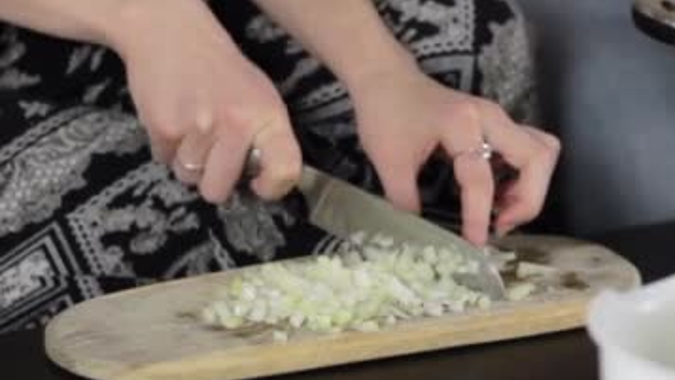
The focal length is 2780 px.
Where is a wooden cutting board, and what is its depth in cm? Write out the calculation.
Location: (231, 356)
Endpoints: (50, 356), (634, 282)
Apparent span = √((634 − 50)² + (356 − 282)²) = 589 px
Real span ≈ 34.9 cm
Depth = focal length × real span ÷ apparent span = 2780 × 34.9 ÷ 589 = 164.7 cm
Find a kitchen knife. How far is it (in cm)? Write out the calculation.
Location: (392, 224)
Endpoints: (299, 184), (505, 288)
Apparent span = √((505 − 299)² + (288 − 184)²) = 231 px
Real span ≈ 14.6 cm
Depth = focal length × real span ÷ apparent span = 2780 × 14.6 ÷ 231 = 175.7 cm
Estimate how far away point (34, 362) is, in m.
1.648
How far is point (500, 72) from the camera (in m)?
2.054
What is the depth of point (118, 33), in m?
1.798
